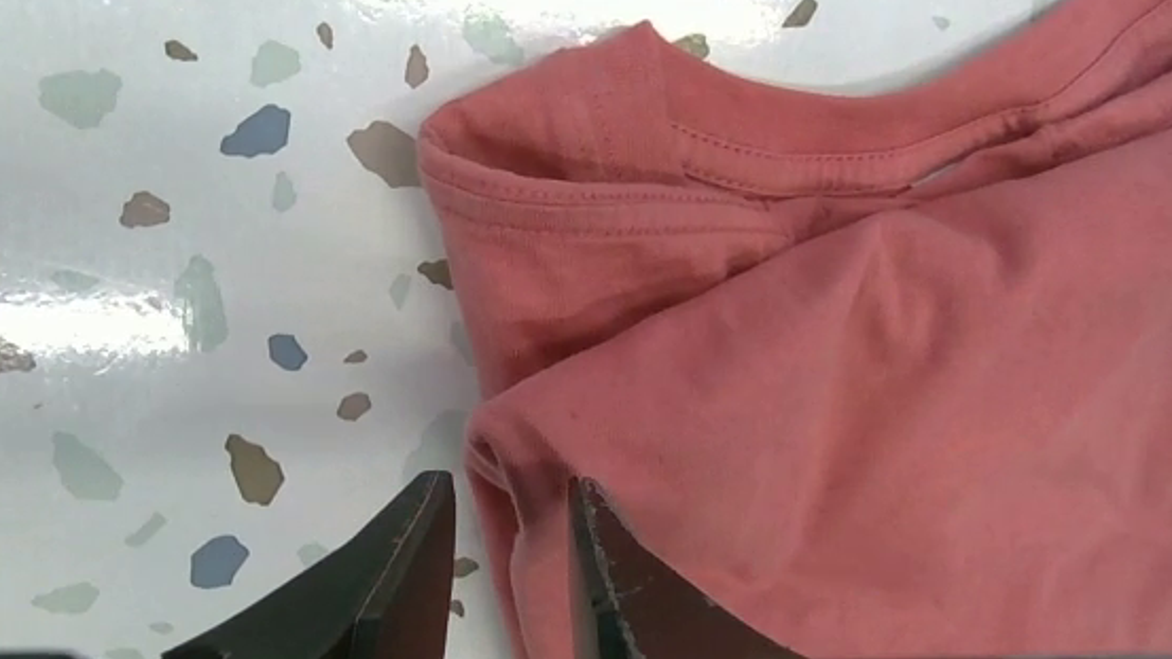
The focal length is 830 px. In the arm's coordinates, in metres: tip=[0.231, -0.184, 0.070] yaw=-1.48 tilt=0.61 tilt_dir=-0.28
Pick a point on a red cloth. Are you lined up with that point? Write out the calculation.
Red cloth: at (876, 354)
Where the gripper would land if it went straight down: (487, 448)
Error right in the picture ≈ 0.095 m
Error up in the picture ≈ 0.011 m
Picture right, in the arm's axes = (cos(yaw), sin(yaw)) = (cos(-1.48), sin(-1.48)) = (0.091, -0.996)
Picture up, in the arm's axes = (-sin(yaw), cos(yaw)) = (0.996, 0.091)
Move = error right · picture right + error up · picture up = 0.095 · (0.091, -0.996) + 0.011 · (0.996, 0.091) = (0.020, -0.094) m
New position = tip + move = (0.231, -0.184) + (0.020, -0.094) = (0.251, -0.278) m
Length of the move = √(0.020² + (-0.094)²) = 0.096 m
Lined up (within 0.02 m)? 0.096 ≥ 0.02, so no
